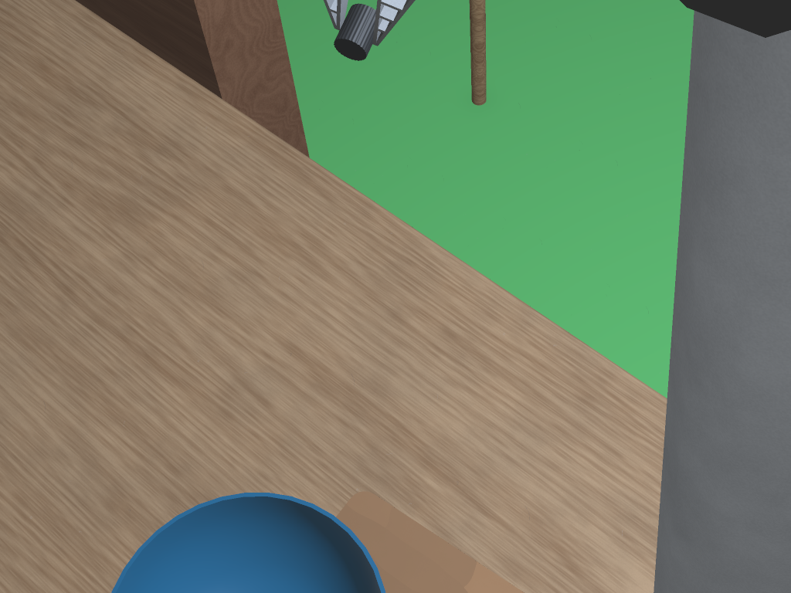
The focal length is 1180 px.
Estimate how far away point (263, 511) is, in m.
0.82
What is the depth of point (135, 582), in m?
0.80
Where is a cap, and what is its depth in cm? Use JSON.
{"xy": [356, 32], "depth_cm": 65.5}
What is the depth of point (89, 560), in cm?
87.5
